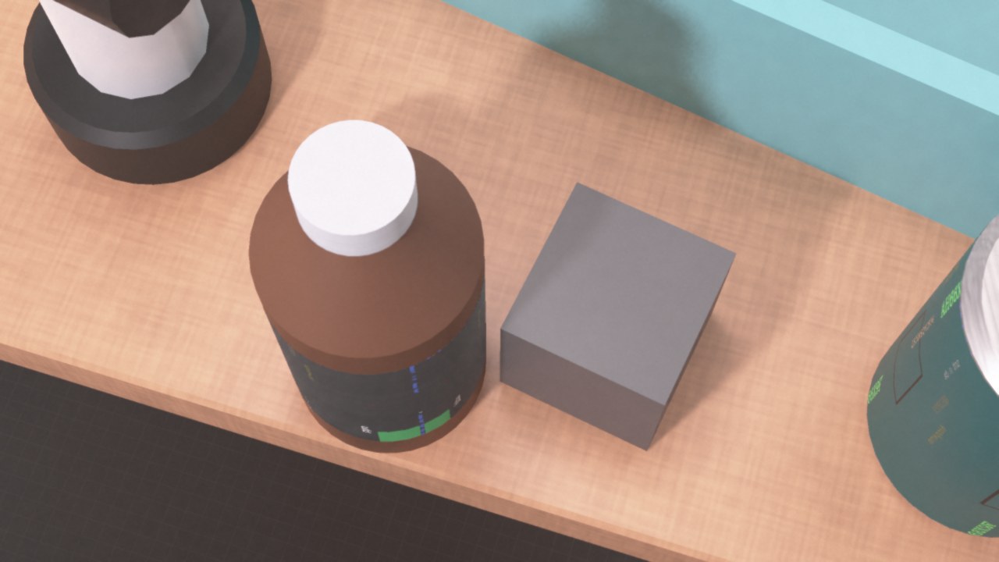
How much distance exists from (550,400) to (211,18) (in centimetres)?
16.8

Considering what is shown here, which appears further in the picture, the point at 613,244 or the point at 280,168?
the point at 280,168

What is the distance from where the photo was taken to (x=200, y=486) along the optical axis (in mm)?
1418

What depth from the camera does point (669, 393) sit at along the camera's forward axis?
1.376ft

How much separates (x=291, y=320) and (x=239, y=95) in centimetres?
12.8

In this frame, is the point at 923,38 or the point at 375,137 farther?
the point at 923,38

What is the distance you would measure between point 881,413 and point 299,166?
20.5 cm

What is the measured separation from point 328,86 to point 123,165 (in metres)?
0.077

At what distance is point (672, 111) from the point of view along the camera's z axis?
511 millimetres

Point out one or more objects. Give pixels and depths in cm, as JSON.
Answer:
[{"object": "cube", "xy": [611, 314], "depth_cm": 42.8}]

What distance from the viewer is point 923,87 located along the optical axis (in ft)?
1.419

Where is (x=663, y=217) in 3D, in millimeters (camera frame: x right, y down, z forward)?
(56, -22, 496)

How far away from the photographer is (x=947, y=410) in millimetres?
395

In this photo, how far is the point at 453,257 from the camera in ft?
1.228

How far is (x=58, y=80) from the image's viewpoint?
475 mm

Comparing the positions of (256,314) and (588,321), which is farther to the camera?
(256,314)

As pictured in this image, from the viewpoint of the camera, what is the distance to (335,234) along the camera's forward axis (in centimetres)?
34.2

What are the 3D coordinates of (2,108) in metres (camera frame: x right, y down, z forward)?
(-0.173, -0.060, 0.511)
